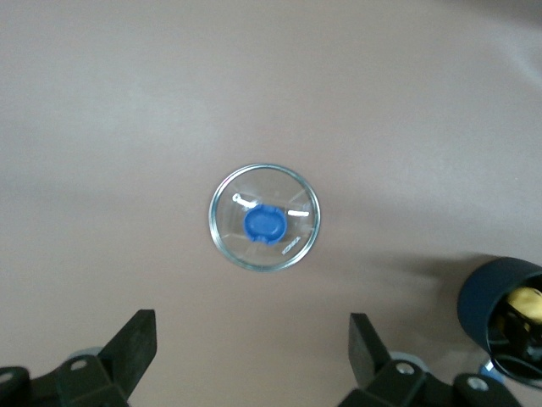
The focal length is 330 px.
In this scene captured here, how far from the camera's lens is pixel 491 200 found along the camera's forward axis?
52.7cm

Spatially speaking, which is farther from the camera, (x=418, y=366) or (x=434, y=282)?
(x=434, y=282)

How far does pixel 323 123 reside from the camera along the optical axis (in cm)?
50.5

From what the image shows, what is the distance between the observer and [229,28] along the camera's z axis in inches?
19.01

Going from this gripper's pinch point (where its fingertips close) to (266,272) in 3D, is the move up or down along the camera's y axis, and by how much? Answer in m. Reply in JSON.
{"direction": "down", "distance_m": 0.045}

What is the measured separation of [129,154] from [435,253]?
51.6 cm

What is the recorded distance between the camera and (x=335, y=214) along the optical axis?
526mm

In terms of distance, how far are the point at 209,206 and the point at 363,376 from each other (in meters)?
0.421

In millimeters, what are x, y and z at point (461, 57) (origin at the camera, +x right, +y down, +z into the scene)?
(286, -228, 495)

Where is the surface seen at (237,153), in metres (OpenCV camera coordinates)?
(-0.056, -0.084, 0.509)

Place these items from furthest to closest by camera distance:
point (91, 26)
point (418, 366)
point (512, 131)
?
point (512, 131) > point (91, 26) > point (418, 366)

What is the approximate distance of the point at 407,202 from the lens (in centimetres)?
52.5

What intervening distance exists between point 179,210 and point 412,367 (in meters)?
0.461

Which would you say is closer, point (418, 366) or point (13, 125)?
point (418, 366)

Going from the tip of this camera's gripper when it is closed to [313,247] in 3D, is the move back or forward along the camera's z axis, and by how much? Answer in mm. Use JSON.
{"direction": "forward", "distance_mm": 368}

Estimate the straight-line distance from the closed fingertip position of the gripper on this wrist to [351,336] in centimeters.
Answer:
5.0

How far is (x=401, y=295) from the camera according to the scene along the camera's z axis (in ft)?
1.796

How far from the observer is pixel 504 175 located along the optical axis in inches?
20.56

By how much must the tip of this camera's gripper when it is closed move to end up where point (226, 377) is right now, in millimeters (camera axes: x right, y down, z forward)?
(-71, 232, 398)

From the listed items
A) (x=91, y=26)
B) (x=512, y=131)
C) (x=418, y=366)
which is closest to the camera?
(x=418, y=366)

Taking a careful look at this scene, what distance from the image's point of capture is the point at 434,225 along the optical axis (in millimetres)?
531

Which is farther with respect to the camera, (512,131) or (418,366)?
(512,131)

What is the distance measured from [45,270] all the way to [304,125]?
0.478m

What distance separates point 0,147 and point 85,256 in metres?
0.208

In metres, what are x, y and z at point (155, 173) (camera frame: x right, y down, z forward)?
(-0.184, -0.053, 0.510)

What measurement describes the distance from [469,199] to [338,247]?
22.5 cm

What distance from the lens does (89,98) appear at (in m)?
0.493
